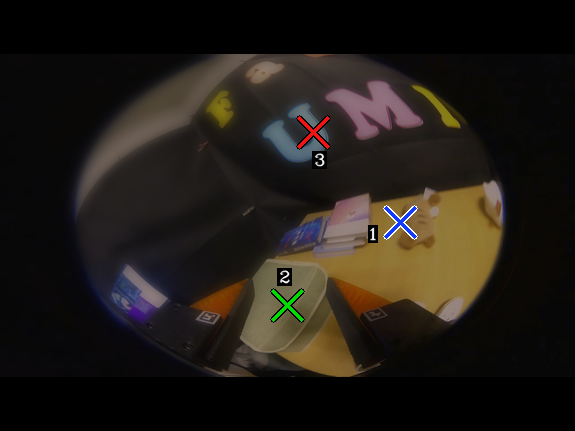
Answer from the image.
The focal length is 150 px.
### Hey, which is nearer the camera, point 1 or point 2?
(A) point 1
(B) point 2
B

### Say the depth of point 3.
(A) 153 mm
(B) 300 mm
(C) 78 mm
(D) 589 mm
D

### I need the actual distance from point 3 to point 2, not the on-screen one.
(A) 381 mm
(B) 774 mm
B

